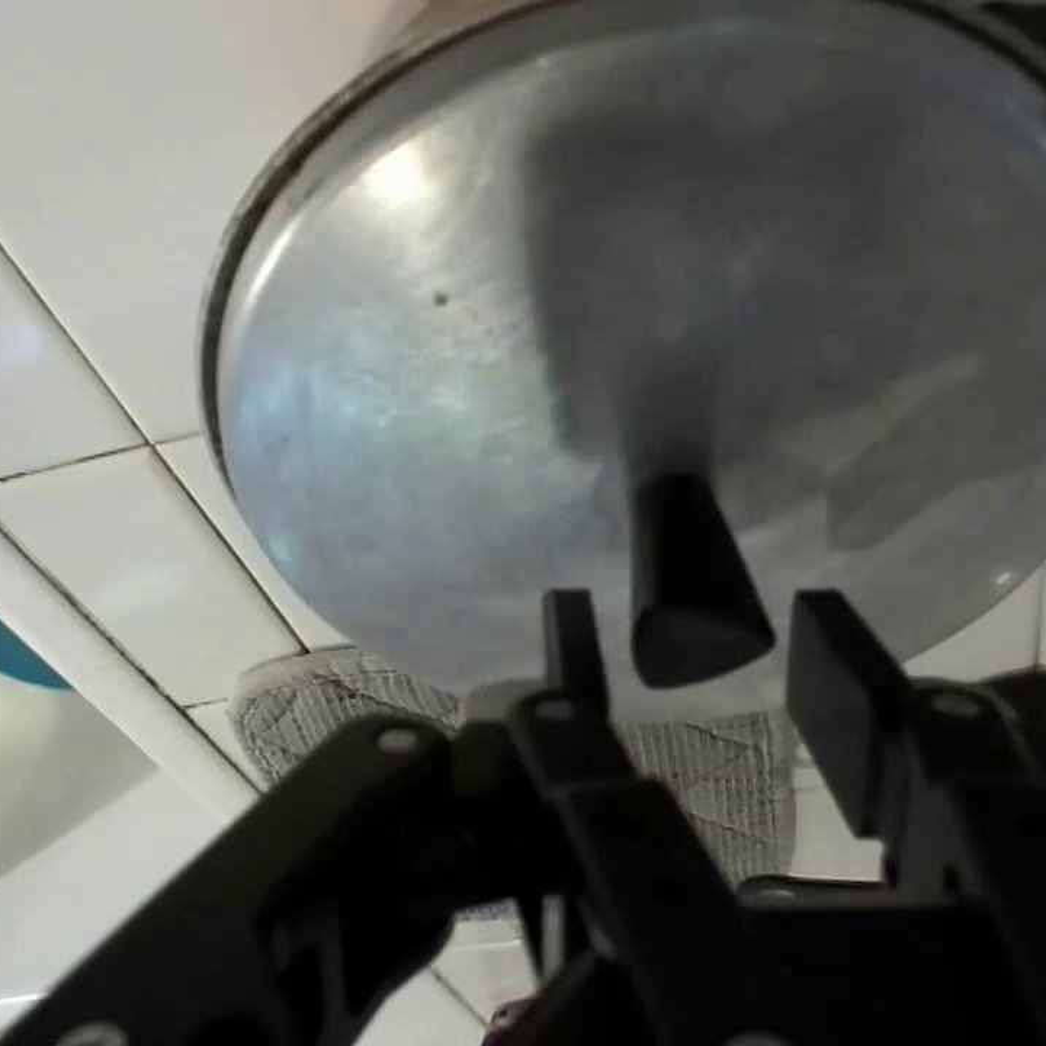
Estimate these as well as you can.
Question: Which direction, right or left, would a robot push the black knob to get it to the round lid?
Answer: left

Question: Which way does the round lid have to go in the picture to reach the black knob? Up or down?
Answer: down

